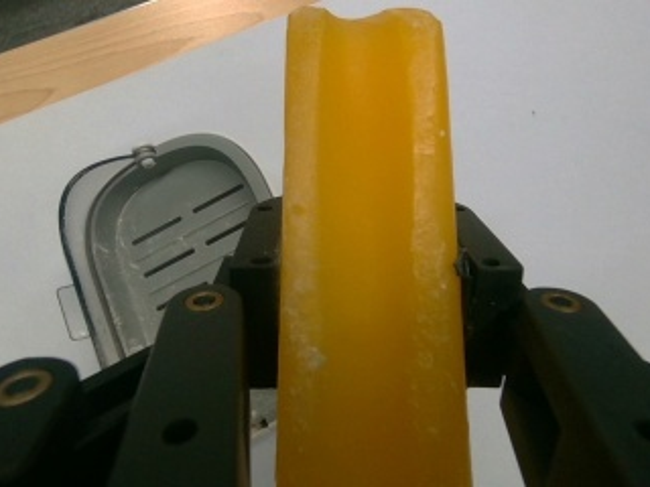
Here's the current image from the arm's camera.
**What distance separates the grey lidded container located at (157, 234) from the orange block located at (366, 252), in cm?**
14.4

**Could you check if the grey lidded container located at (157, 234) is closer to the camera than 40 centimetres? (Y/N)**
Y

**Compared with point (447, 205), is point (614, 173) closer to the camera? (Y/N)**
N

